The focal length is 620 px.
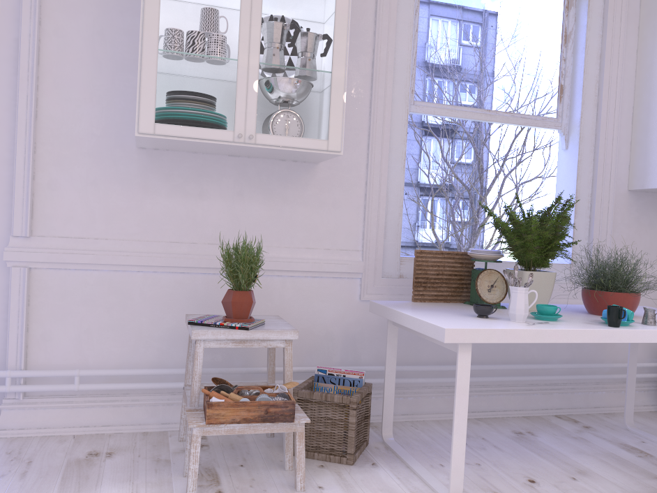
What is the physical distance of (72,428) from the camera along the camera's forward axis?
2.63m

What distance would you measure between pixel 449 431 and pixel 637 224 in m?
1.63

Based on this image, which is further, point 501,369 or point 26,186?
point 501,369

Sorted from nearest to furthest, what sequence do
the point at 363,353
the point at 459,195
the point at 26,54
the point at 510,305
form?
the point at 510,305 < the point at 26,54 < the point at 363,353 < the point at 459,195

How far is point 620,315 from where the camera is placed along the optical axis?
2.27 metres

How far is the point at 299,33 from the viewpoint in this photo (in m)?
2.49

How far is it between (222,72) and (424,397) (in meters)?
1.85

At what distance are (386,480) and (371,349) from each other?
0.83 meters

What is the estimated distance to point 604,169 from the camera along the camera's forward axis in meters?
3.39

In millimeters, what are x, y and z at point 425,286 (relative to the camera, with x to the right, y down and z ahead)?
(440, 181, 2788)

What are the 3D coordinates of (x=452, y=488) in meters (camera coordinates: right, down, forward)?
(0.42, 0.83, 2.11)

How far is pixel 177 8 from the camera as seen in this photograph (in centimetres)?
236

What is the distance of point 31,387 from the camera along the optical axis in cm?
257

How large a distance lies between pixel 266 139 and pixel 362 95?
0.73 metres

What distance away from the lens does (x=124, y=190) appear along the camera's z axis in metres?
2.71

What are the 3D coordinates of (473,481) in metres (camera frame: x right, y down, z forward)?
(0.55, 0.89, 2.34)

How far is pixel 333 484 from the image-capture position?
2.25 metres

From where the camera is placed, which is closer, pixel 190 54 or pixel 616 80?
pixel 190 54

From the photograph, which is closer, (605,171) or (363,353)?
(363,353)

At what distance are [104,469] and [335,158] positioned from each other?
1.65m

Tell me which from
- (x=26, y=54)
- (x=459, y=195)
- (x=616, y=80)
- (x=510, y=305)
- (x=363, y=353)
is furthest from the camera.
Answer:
(x=459, y=195)

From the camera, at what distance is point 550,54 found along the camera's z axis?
344cm

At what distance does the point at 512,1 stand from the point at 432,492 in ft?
8.43
